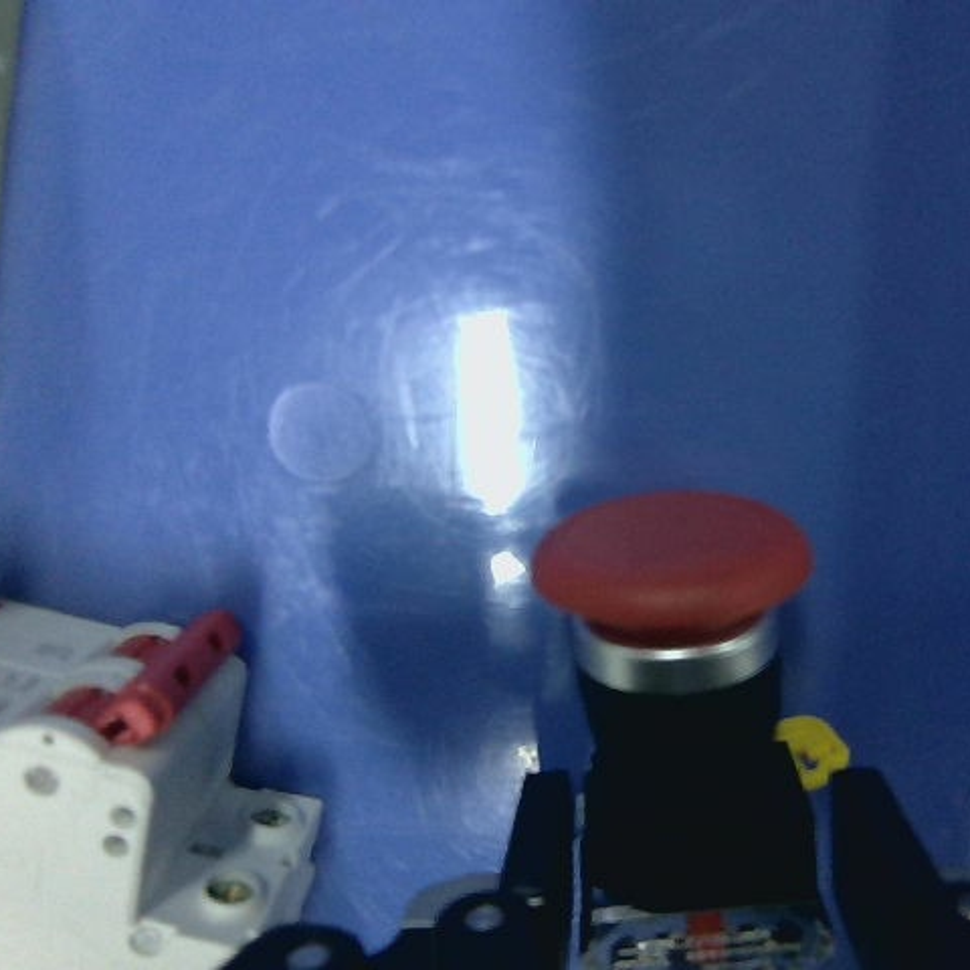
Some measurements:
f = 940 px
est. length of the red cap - 4cm.
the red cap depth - 13cm.
